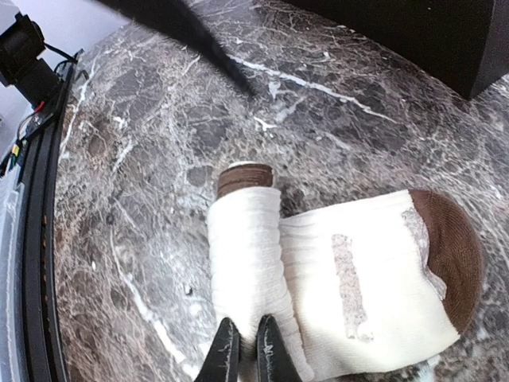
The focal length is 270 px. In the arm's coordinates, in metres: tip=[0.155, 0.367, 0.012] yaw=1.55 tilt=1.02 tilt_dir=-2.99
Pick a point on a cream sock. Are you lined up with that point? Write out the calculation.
Cream sock: pixel (358, 278)
Where the gripper would land, going straight down: (247, 329)
Gap right in the image ≈ 0.043 m
Gap up in the image ≈ 0.017 m
Image right, in the arm's axes = (cos(yaw), sin(yaw)) = (cos(1.55), sin(1.55)) = (0.021, 1.000)
Image up, in the arm's axes = (-sin(yaw), cos(yaw)) = (-1.000, 0.021)
Move = gap right * image right + gap up * image up = 0.043 * (0.021, 1.000) + 0.017 * (-1.000, 0.021) = (-0.016, 0.043) m
Target = tip + move = (0.155, 0.367) + (-0.016, 0.043) = (0.139, 0.410) m
Length of the move = sqrt((-0.016)^2 + 0.043^2) = 0.046 m
Lined up (within 0.02 m)? 0.046 >= 0.02, so no
